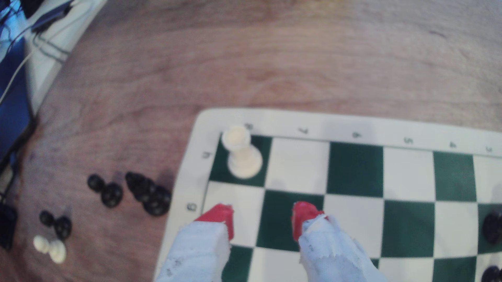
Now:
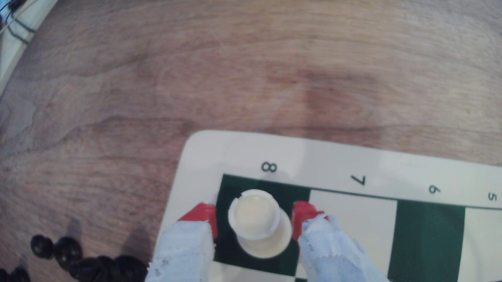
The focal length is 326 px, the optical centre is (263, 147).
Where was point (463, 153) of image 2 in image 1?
[382, 113]
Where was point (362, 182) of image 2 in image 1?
[305, 132]
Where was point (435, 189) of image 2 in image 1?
[357, 135]
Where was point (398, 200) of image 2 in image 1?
[330, 142]
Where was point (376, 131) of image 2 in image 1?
[316, 103]
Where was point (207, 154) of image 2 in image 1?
[210, 122]
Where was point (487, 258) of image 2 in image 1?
[411, 182]
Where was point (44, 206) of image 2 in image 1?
[92, 167]
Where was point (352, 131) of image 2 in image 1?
[300, 104]
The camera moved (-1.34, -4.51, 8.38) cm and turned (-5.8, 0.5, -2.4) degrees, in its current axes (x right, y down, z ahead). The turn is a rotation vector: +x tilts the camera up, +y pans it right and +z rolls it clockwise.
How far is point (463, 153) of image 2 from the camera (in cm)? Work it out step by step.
In image 1: (382, 113)
Lens distortion: too large to triangulate
Depth ≈ 12.8 cm
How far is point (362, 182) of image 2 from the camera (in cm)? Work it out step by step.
In image 1: (305, 132)
Lens distortion: too large to triangulate
Depth ≈ 12.8 cm
